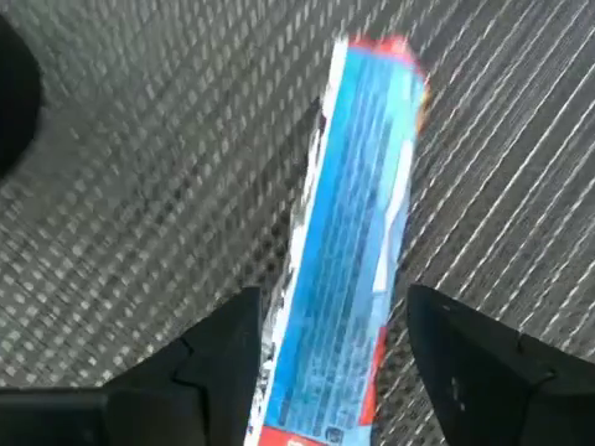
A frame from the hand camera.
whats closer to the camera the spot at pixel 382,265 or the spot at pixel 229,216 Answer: The spot at pixel 382,265.
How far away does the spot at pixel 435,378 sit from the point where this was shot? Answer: 8.9 cm.
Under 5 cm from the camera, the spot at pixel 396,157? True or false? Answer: False.
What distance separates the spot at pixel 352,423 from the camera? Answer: 11.5 cm.
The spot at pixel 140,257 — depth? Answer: 14.0 cm.
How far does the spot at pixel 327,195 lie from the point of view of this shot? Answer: 11.8 cm.
